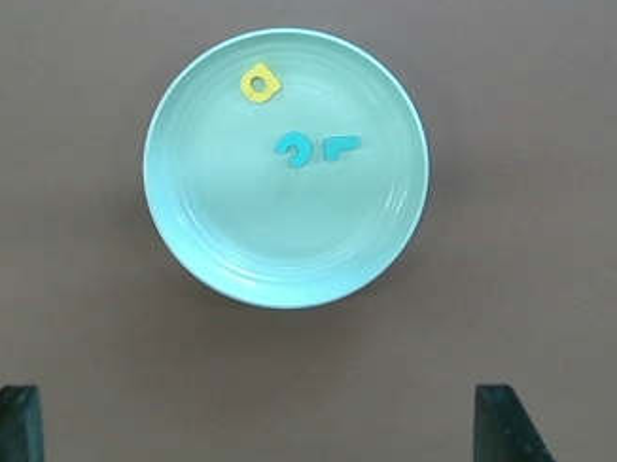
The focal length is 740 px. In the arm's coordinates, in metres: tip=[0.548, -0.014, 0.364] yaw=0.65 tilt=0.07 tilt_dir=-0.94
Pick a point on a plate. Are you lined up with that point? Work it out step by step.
Plate: at (286, 144)
Where the gripper would land: (293, 132)
Offset right in the image ~ -0.005 m
Offset up in the image ~ -0.009 m
Image right, in the arm's axes = (cos(yaw), sin(yaw)) = (cos(0.65), sin(0.65)) = (0.796, 0.605)
Image up, in the arm's axes = (-sin(yaw), cos(yaw)) = (-0.605, 0.796)
Move = offset right * image right + offset up * image up = -0.005 * (0.796, 0.605) + (-0.009) * (-0.605, 0.796) = (0.001, -0.010) m
New position = tip + move = (0.548, -0.014) + (0.001, -0.010) = (0.549, -0.024) m
Length of the move = sqrt(0.001**2 + (-0.010)**2) = 0.010 m
Lined up (within 0.02 m)? 0.010 < 0.02, so yes
